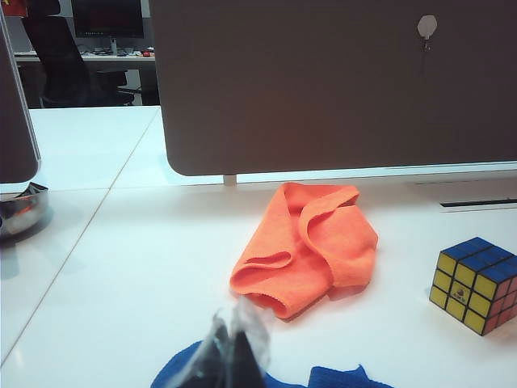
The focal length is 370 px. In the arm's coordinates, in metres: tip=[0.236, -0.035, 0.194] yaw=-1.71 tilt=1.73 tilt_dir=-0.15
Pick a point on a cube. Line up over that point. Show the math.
Cube: pixel (473, 284)
Spot straight below the gripper: below the image
Gap right in the image ≈ 0.188 m
Gap up in the image ≈ 0.203 m
Image right, in the arm's axes = (cos(yaw), sin(yaw)) = (cos(-1.71), sin(-1.71)) = (-0.139, -0.990)
Image up, in the arm's axes = (-sin(yaw), cos(yaw)) = (0.990, -0.139)
Move = gap right × image right + gap up × image up = 0.188 × (-0.139, -0.990) + 0.203 × (0.990, -0.139) = (0.175, -0.214) m
New position = tip + move = (0.236, -0.035) + (0.175, -0.214) = (0.411, -0.249) m
Distance to move = √(0.175² + (-0.214)²) = 0.276 m
Lined up before moving (within 0.02 m)? 0.276 ≥ 0.02, so no
